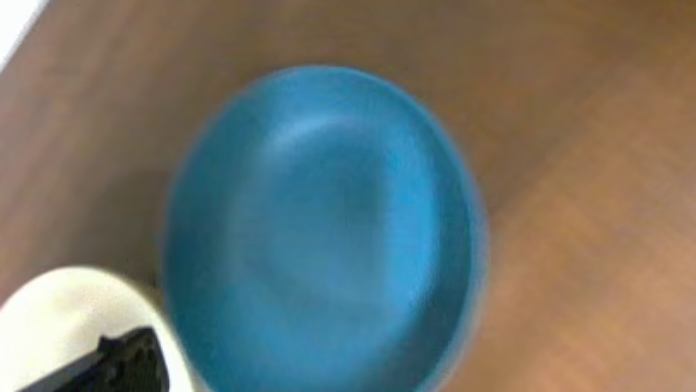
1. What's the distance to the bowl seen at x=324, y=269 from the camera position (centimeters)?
35.2 cm
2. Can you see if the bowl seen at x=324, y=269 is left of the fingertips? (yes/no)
Yes
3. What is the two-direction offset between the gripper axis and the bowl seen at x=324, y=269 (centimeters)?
Left 6.9 cm and down 14.2 cm
